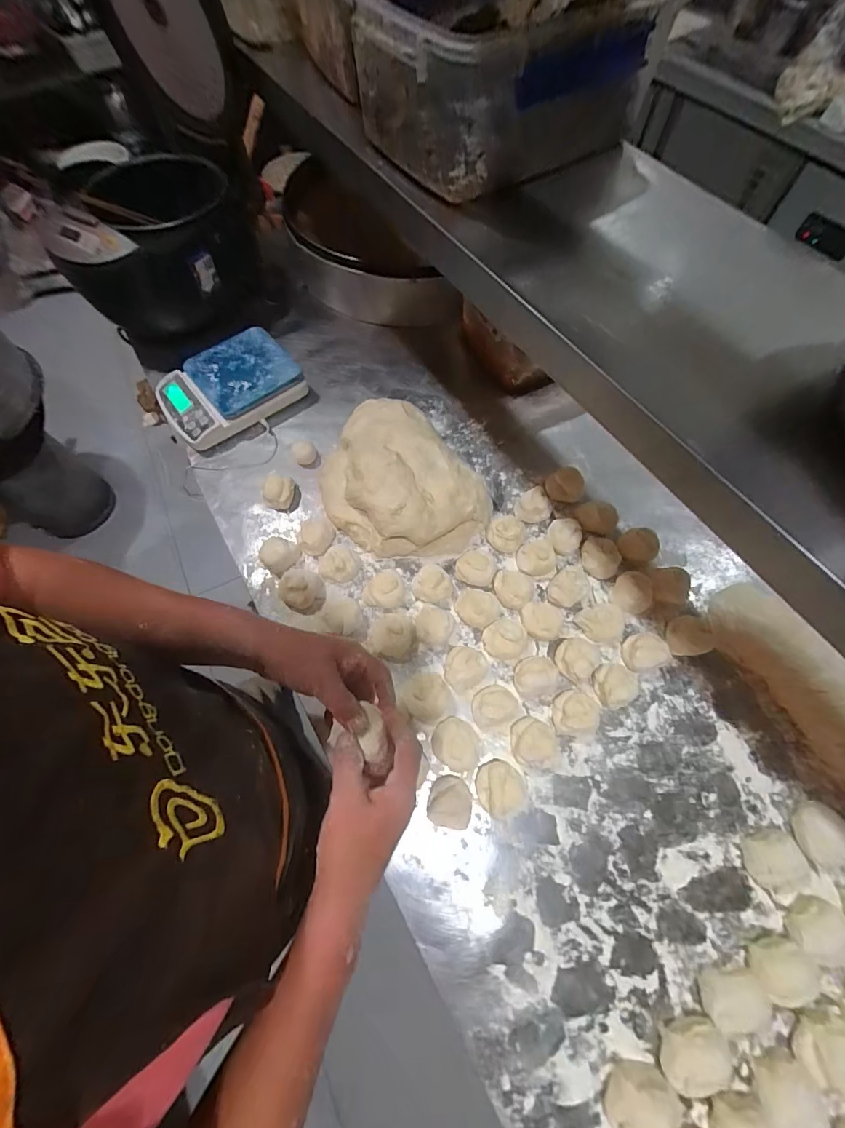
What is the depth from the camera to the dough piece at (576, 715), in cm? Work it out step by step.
Edges: (551, 712), (600, 712)
Physical span parallel to the image plane ≈ 5.9 cm
Span in pixels = 600 − 551 = 49 px
Focal length ≈ 410 px
Distance from the camera = focal length × physical span / span in pixels = 410 × 5.9 / 49 = 49.4 cm
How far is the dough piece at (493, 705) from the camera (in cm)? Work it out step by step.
Edges: (471, 709), (522, 709)
Physical span parallel to the image plane ≈ 6.2 cm
Span in pixels = 522 − 471 = 51 px
Distance from the camera = focal length × physical span / span in pixels = 410 × 6.2 / 51 = 49.8 cm
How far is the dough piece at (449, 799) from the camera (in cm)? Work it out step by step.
Edges: (449, 775), (449, 829)
Physical span parallel to the image plane ≈ 6.1 cm
Span in pixels = 829 − 775 = 54 px
Distance from the camera = focal length × physical span / span in pixels = 410 × 6.1 / 54 = 46.3 cm
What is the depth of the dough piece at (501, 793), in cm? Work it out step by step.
Edges: (499, 759), (499, 819)
Physical span parallel to the image plane ≈ 6.9 cm
Span in pixels = 819 − 759 = 60 px
Distance from the camera = focal length × physical span / span in pixels = 410 × 6.9 / 60 = 47.1 cm
